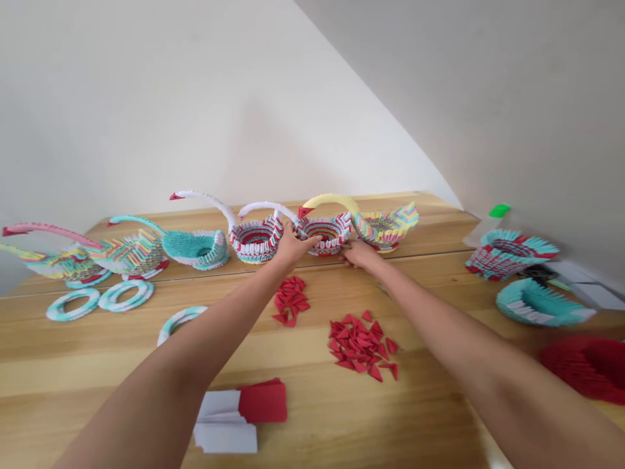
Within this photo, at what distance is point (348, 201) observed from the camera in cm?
42.8

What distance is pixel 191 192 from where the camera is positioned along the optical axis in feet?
1.08

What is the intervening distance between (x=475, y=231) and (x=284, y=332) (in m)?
0.52

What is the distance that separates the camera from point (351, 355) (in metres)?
0.31

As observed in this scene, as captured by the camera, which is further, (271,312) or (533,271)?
(533,271)

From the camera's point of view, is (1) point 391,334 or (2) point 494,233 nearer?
(1) point 391,334

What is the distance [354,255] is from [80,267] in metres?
0.57

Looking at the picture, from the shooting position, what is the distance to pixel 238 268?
0.46 metres

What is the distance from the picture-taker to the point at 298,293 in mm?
395

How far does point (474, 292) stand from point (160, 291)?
640 millimetres

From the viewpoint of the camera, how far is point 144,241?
1.281 ft

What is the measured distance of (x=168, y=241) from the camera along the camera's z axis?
40.9cm

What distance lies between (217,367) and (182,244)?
1.109 ft

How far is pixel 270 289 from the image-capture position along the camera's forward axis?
0.30 metres

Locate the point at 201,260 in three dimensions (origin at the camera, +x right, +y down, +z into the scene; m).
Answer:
(-0.236, 0.074, 0.411)

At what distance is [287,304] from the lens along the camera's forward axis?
1.236 ft

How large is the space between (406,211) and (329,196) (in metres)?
0.19

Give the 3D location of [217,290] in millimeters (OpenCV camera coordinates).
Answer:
(-206, 161, 424)

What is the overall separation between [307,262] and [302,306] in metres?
0.14

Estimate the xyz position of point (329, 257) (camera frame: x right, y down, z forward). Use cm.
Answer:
(3.9, 7.3, 50.3)
